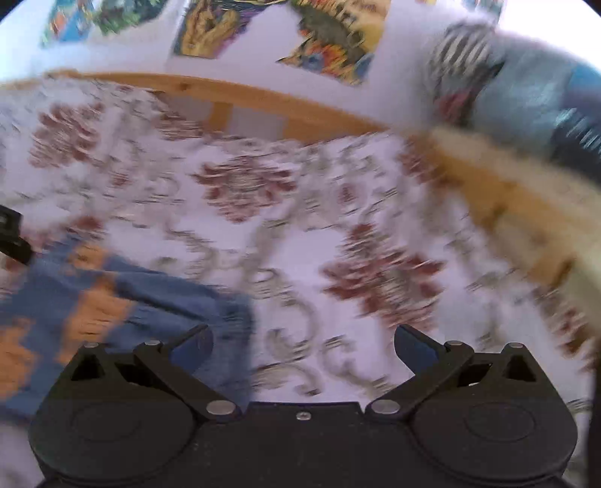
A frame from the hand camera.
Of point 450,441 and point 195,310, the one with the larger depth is point 195,310.
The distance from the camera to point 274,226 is 35.4cm.
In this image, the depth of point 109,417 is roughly 4.3cm.
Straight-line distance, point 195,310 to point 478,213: 52.5cm.
